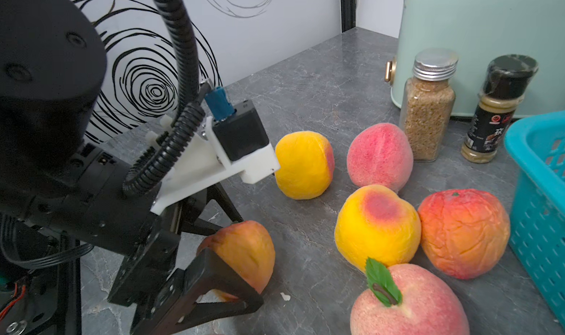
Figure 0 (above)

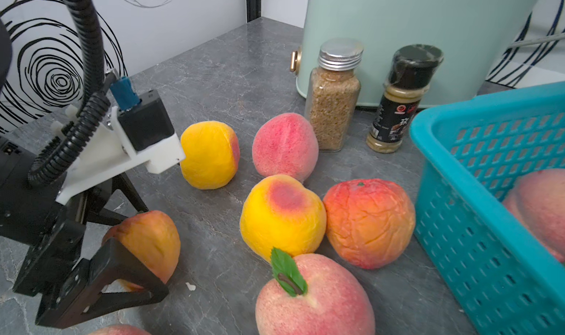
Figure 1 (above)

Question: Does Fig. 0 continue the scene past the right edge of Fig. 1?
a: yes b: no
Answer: b

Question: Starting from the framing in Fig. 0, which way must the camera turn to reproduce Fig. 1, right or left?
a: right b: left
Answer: a

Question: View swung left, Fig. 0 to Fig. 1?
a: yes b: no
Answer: b

